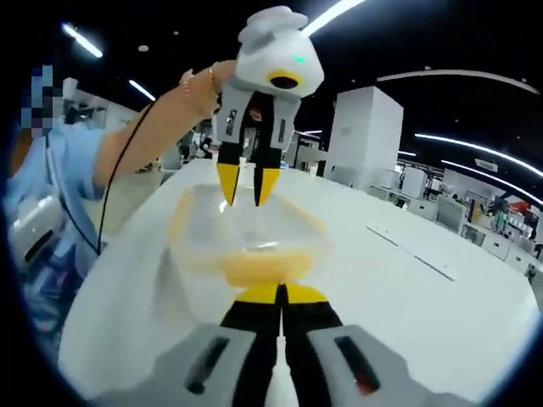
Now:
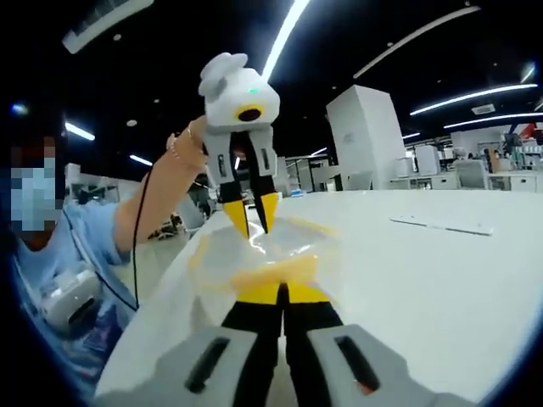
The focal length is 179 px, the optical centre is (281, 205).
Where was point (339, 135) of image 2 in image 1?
[339, 125]
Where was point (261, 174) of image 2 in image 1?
[272, 145]
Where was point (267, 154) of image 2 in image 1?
[285, 127]
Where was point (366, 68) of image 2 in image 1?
[393, 77]
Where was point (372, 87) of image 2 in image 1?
[390, 96]
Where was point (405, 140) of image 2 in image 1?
[399, 154]
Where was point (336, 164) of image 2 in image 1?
[325, 150]
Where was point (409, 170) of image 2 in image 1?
[392, 184]
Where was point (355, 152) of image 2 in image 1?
[349, 146]
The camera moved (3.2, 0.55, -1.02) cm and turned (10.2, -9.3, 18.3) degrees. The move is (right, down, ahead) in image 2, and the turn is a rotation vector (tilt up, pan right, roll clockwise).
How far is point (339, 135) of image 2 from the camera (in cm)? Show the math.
Match in image 1: (339, 125)
Lens distortion: too large to triangulate
Estimated depth ~ 336.4 cm
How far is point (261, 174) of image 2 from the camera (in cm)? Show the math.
Match in image 1: (272, 145)
Lens distortion: small
Without the rotation = (272, 145) rotated by (-10.2, 9.3, -18.3) degrees = (288, 179)
Shift in x = 288 - 261 = 27 px
Pixels from centre = 288 - 281 = 7 px
Depth = (focal length * move right - pixels from centre * move ahead) / shift = (179 * 3.2 - 7 * (-1.02)) / 27 = (572.8 - (-7.14)) / 27 = 579.94 / 27 = 21.5 cm
